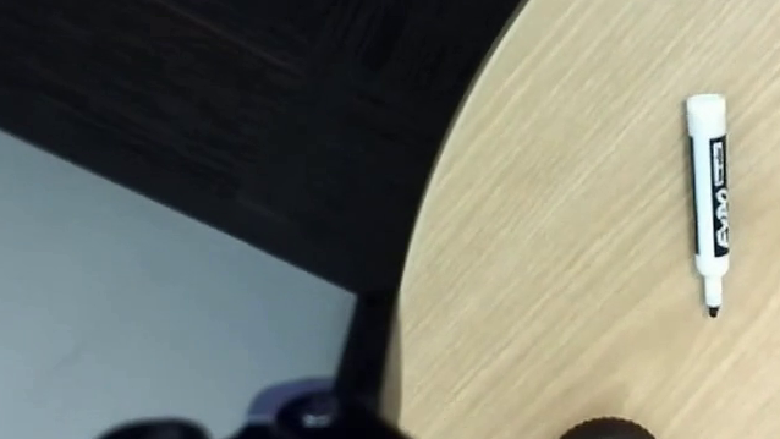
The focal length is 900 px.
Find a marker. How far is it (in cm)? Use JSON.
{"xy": [704, 104], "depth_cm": 43.9}
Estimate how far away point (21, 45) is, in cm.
114.2
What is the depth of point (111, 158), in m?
1.160
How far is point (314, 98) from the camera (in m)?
1.183
